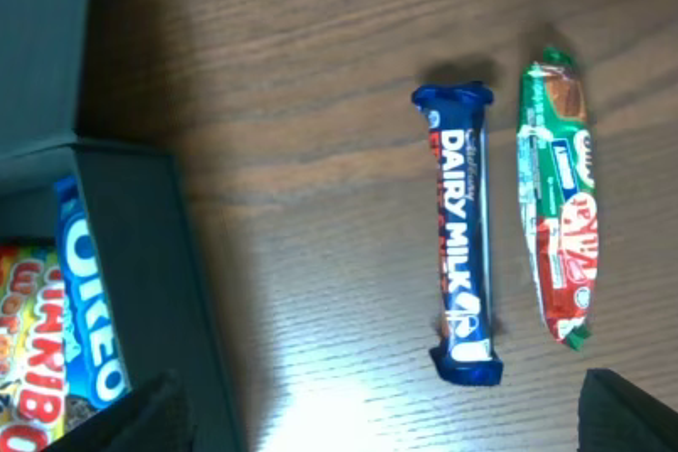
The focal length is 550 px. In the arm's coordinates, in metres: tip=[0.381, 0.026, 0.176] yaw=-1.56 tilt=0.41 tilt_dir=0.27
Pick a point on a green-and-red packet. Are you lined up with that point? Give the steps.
Green-and-red packet: pixel (559, 209)
Spot straight below the gripper: (418, 271)
Gap right in the image ≈ 0.063 m
Gap up in the image ≈ 0.033 m
Image right, in the arm's axes = (cos(yaw), sin(yaw)) = (cos(-1.56), sin(-1.56)) = (0.011, -1.000)
Image up, in the arm's axes = (-sin(yaw), cos(yaw)) = (1.000, 0.011)
Move = gap right × image right + gap up × image up = 0.063 × (0.011, -1.000) + 0.033 × (1.000, 0.011) = (0.034, -0.063) m
Target = tip + move = (0.381, 0.026) + (0.034, -0.063) = (0.415, -0.037) m
Length of the move = √(0.034² + (-0.063)²) = 0.072 m
Lined up (within 0.02 m)? 0.072 ≥ 0.02, so no
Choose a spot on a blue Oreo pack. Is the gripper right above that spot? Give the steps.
Blue Oreo pack: pixel (98, 383)
Spot straight below the gripper: (418, 271)
Gap right in the image ≈ -0.137 m
Gap up in the image ≈ -0.046 m
Image right, in the arm's axes = (cos(yaw), sin(yaw)) = (cos(-1.56), sin(-1.56)) = (0.011, -1.000)
Image up, in the arm's axes = (-sin(yaw), cos(yaw)) = (1.000, 0.011)
Move = gap right × image right + gap up × image up = -0.137 × (0.011, -1.000) + (-0.046) × (1.000, 0.011) = (-0.048, 0.136) m
Target = tip + move = (0.381, 0.026) + (-0.048, 0.136) = (0.333, 0.162) m
Length of the move = √((-0.048)² + 0.136²) = 0.144 m
Lined up (within 0.02 m)? 0.144 ≥ 0.02, so no
